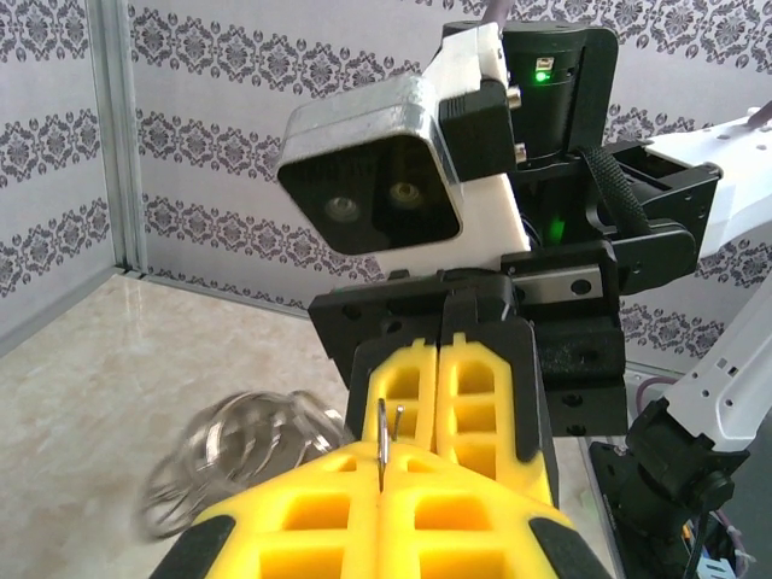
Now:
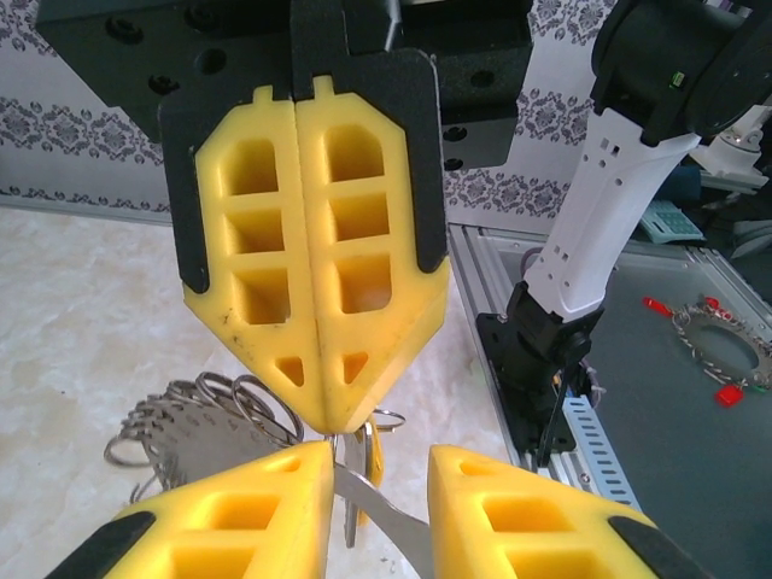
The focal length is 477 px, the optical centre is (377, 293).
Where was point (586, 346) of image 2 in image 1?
[728, 491]
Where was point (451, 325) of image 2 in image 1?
[562, 451]
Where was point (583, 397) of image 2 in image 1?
[723, 561]
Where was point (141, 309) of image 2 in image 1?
[262, 385]
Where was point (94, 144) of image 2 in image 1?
[250, 243]
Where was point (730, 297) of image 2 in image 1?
out of view
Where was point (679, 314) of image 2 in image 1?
out of view
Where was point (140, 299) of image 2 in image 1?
[263, 377]
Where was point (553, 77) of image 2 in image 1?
hidden
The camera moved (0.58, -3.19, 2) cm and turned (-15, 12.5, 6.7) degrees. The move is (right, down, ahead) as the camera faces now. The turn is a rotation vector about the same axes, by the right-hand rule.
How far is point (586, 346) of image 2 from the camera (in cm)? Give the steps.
In image 1: (728, 491)
Lens distortion: small
Without the rotation = (728, 491) rotated by (15, -12.5, -6.7) degrees = (584, 313)
Disparity in y = 313 − 346 = -33 px
Pixels from centre = 313 − 293 = 20 px
Depth = (focal length × move down − pixels from centre × move ahead) ÷ disparity = (477 × (-3.19) − 20 × 2) ÷ (-33) = (-1521.63 − 40) ÷ (-33) = -1561.63 ÷ (-33) = 47.3 cm
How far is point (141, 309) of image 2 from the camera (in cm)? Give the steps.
In image 1: (262, 385)
Lens distortion: small
Without the rotation = (262, 385) rotated by (15, -12.5, -6.7) degrees = (152, 281)
Disparity in y = 281 − 309 = -28 px
Pixels from centre = 281 − 293 = -12 px
Depth = (focal length × move down − pixels from centre × move ahead) ÷ disparity = (477 × (-3.19) − (-12) × 2) ÷ (-28) = (-1521.63 − (-24)) ÷ (-28) = -1497.63 ÷ (-28) = 53.5 cm
